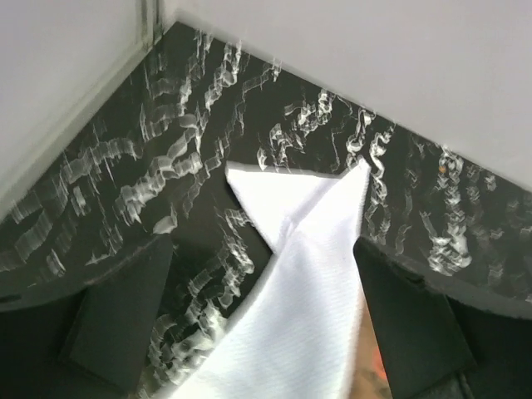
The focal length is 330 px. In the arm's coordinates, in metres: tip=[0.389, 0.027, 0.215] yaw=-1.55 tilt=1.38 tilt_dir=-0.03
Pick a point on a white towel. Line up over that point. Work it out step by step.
White towel: at (288, 344)
Spot straight below the gripper: (206, 318)
Offset right in the picture ≈ 0.076 m
Offset up in the picture ≈ -0.024 m
Picture right, in the arm's axes = (cos(yaw), sin(yaw)) = (cos(-1.55), sin(-1.55)) = (0.021, -1.000)
Picture up, in the arm's axes = (-sin(yaw), cos(yaw)) = (1.000, 0.021)
Move = offset right × picture right + offset up × picture up = 0.076 × (0.021, -1.000) + (-0.024) × (1.000, 0.021) = (-0.022, -0.077) m
Target = tip + move = (0.389, 0.027) + (-0.022, -0.077) = (0.367, -0.050) m
Length of the move = √((-0.022)² + (-0.077)²) = 0.080 m
Already lined up (within 0.02 m)? 0.080 ≥ 0.02, so no
